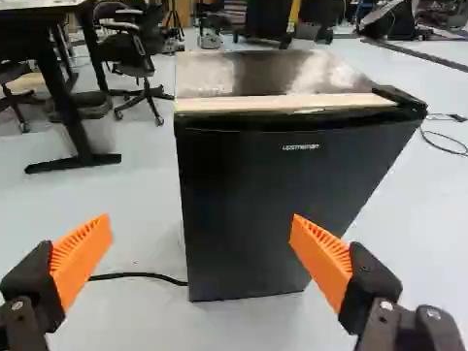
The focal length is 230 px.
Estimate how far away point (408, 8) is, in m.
3.97
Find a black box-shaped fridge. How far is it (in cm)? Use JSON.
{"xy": [290, 207], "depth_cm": 55.0}
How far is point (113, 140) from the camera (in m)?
1.47
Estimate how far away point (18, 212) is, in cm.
110.6
